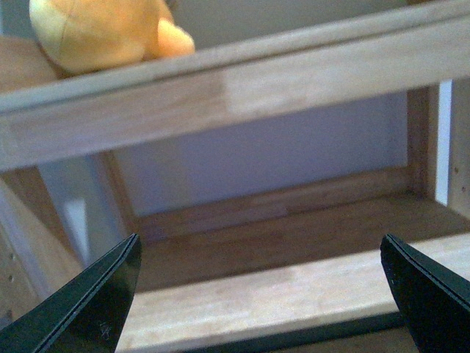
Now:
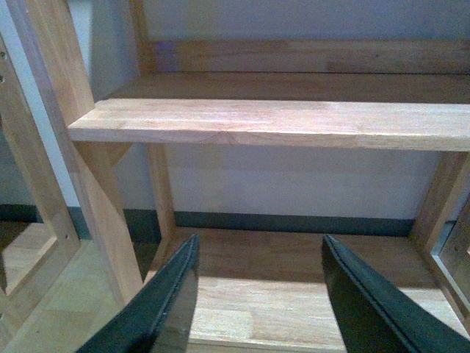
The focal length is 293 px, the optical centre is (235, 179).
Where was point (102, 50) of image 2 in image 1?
[97, 233]
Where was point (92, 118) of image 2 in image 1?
hidden
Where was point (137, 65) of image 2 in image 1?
hidden
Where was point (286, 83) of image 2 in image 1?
[258, 241]
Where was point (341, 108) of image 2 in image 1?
[304, 275]
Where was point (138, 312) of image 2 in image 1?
on the gripper
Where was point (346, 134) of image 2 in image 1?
[312, 317]
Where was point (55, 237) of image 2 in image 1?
out of view
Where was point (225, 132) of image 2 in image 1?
[216, 335]
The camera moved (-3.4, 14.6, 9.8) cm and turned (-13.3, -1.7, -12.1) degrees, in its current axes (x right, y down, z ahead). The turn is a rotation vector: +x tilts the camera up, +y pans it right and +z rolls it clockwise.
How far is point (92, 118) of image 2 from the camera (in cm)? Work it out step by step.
In image 1: hidden, so can't triangulate
Estimated depth: about 32.8 cm
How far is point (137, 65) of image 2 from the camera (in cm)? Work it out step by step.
In image 1: hidden, so can't triangulate
Estimated depth: about 50.5 cm
